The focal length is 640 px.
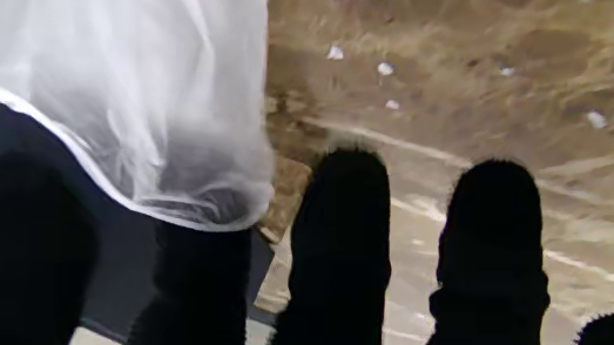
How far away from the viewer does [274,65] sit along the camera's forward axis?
0.573 feet

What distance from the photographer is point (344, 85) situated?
0.557 feet

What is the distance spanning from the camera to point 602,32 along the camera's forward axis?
0.402 ft

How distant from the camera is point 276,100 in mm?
192

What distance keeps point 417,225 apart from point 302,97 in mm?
76

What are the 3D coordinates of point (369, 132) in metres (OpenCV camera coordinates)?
(0.017, -0.011, 0.186)

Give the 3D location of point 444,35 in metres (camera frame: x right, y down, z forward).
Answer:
(0.028, -0.028, 0.139)

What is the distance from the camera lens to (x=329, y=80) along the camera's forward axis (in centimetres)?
17.0

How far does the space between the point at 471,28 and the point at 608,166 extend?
5.2cm

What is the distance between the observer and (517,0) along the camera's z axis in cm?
12.3

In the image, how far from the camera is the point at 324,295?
109 mm

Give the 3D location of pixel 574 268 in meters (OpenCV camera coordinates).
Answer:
(0.086, 0.032, 0.213)

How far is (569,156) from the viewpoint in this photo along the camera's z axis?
159 mm

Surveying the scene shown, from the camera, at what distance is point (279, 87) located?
184 mm

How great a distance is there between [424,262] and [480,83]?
129mm
